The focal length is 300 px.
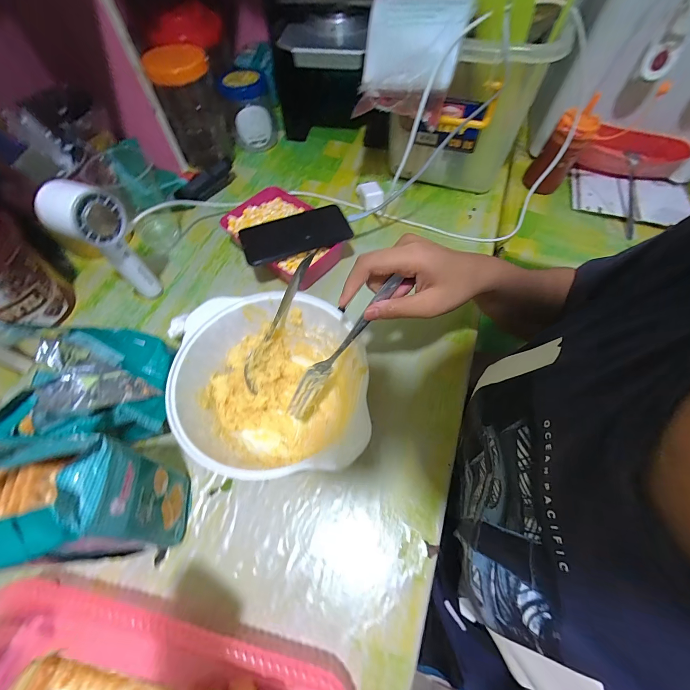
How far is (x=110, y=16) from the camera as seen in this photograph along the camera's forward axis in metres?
0.408

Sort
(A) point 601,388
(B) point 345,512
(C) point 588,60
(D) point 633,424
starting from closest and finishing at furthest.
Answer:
(D) point 633,424 < (A) point 601,388 < (B) point 345,512 < (C) point 588,60

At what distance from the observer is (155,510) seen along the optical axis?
0.265m

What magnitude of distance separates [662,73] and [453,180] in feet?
1.088

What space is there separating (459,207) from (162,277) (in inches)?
19.68

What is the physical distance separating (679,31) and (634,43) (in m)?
0.068

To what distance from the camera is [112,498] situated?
0.716 feet

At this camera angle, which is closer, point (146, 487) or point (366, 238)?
point (146, 487)

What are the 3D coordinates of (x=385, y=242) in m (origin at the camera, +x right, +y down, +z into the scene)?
(0.067, -0.170, 0.507)

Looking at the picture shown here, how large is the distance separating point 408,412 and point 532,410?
0.154 metres

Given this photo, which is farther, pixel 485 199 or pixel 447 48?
pixel 485 199

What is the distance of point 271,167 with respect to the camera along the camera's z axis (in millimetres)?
618

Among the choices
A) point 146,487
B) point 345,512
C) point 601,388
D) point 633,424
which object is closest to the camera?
point 633,424

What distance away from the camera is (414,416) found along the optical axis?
0.362m

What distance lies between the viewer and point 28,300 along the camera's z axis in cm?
38.9

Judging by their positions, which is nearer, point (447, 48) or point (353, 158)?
point (447, 48)

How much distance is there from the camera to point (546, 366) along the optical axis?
233mm

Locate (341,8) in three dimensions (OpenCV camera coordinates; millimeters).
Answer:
(-6, -549, 498)

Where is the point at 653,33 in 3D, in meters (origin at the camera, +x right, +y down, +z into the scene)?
(0.497, -0.502, 0.491)

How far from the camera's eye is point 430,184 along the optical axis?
555 millimetres

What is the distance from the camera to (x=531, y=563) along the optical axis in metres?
0.193

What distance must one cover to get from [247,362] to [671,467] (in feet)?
1.073

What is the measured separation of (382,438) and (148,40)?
0.754 m
